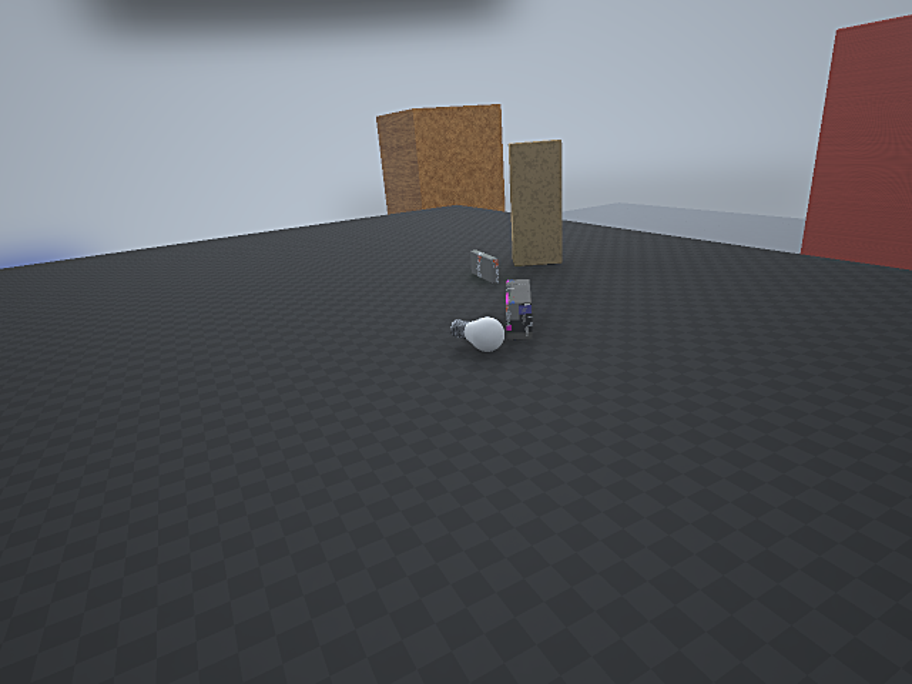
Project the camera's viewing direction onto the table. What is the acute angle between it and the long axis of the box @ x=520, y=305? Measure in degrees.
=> 8
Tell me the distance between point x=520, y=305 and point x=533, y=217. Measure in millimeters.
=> 248
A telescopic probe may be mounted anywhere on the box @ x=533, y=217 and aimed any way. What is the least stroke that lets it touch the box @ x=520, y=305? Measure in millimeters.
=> 175
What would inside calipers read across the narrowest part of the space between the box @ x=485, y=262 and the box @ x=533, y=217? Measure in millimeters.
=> 47
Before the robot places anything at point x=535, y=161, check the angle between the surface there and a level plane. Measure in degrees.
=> 90
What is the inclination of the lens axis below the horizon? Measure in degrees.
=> 21
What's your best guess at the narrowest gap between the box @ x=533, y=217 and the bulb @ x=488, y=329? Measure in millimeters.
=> 245
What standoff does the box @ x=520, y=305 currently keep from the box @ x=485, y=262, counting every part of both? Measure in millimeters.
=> 103
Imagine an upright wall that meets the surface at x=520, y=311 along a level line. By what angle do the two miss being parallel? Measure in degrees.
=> 1
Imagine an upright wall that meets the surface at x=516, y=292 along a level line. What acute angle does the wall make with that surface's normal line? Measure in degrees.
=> 0
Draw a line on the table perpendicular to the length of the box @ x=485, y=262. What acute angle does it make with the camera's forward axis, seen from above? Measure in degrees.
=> 69
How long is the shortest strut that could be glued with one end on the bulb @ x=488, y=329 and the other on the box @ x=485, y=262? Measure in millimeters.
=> 169
